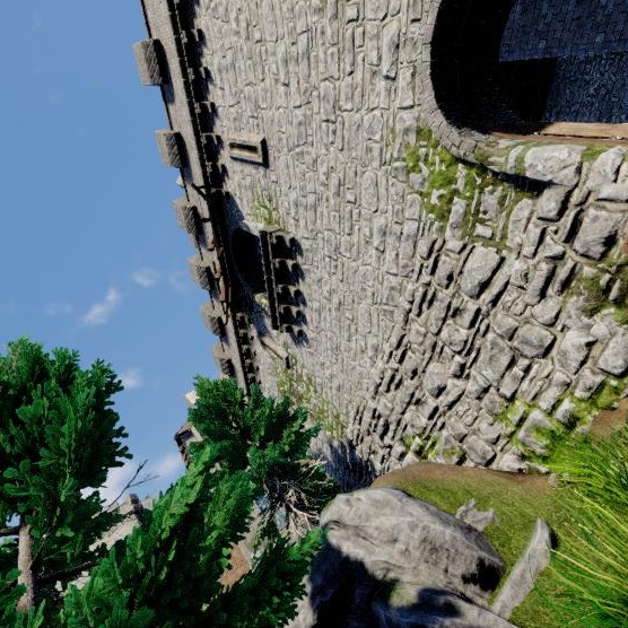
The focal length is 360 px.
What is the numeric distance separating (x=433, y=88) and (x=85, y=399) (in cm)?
704

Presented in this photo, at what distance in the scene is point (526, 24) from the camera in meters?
11.6

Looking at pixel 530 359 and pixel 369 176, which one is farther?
pixel 369 176

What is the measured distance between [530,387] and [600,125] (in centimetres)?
430

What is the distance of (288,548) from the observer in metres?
2.47

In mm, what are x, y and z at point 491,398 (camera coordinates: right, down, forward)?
(3433, 1646, 7066)

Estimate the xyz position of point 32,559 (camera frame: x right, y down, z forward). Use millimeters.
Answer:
(-2336, 2037, 2844)

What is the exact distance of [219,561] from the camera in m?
2.68

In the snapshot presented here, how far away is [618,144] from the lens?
215 inches

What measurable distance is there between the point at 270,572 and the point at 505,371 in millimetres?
5856

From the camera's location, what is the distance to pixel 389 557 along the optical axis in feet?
17.3

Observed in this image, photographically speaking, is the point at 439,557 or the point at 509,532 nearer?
the point at 439,557

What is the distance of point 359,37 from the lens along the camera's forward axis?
7373 millimetres

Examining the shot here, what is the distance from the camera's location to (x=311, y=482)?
38.0ft

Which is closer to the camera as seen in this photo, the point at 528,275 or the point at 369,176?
the point at 528,275

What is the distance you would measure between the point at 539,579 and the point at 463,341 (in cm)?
403

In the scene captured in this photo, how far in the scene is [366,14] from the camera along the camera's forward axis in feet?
23.2

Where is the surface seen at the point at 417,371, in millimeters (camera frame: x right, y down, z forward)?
(2487, 1400, 8800)

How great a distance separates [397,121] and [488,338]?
4.60m

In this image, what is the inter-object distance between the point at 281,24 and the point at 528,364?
934 cm

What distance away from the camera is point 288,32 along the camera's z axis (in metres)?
8.81

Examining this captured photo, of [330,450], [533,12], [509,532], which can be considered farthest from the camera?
[330,450]

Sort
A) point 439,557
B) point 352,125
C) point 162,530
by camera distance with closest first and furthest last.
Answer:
point 162,530 → point 439,557 → point 352,125
